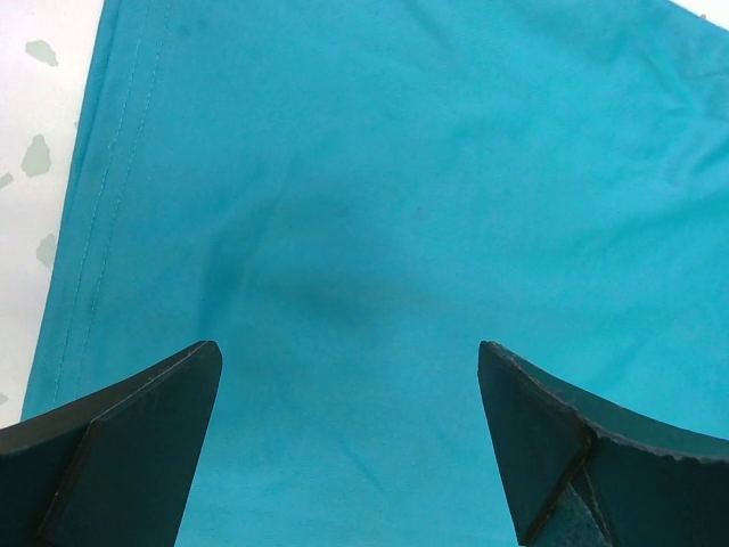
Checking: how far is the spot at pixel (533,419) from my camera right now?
9.8 cm

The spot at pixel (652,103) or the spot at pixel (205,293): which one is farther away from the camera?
the spot at pixel (652,103)

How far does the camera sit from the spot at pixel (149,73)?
18.3 cm

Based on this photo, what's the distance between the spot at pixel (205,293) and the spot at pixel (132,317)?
3.3 cm

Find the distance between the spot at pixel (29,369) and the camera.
18.9 cm

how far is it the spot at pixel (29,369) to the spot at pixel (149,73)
13.7 cm

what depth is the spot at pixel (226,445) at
21.5 cm

